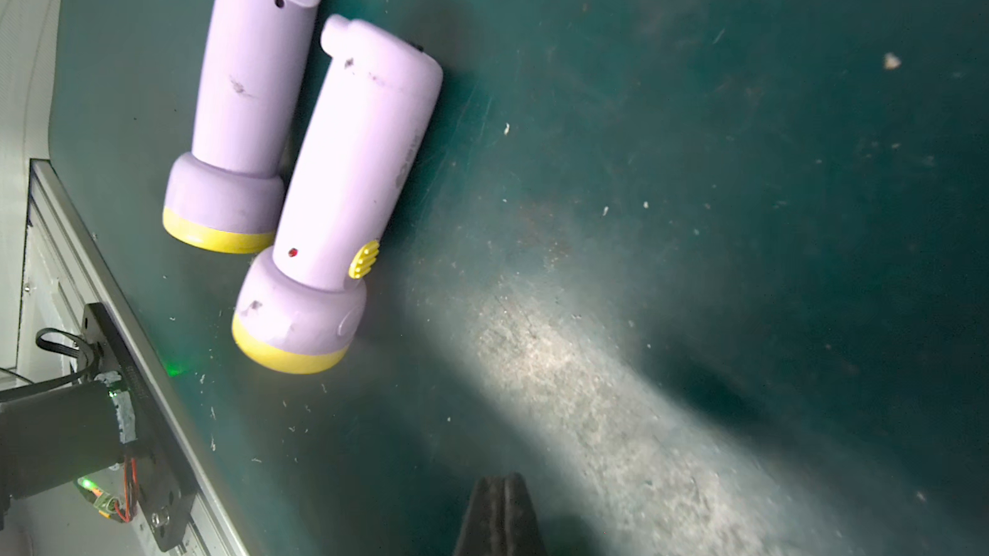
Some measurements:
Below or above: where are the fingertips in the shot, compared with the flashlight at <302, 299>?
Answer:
In the shot, the fingertips are below the flashlight at <302, 299>.
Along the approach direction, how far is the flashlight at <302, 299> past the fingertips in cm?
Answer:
About 7.0 centimetres.
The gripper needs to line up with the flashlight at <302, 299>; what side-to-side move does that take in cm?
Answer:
It comes to 7.2 centimetres to the left.
